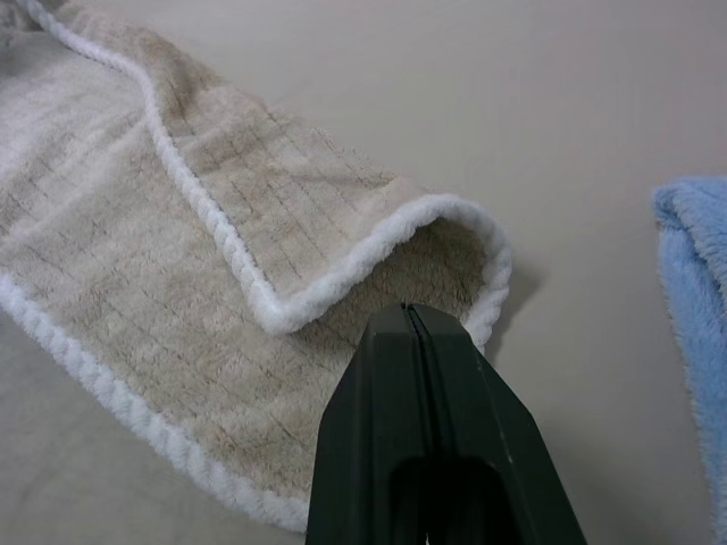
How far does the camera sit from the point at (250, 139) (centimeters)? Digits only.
20.6
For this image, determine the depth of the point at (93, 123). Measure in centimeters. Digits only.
23.6
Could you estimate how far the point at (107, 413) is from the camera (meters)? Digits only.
0.140
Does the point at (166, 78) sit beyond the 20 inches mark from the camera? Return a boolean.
false
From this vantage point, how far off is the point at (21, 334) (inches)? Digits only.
6.3
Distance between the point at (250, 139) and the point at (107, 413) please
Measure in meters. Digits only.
0.129
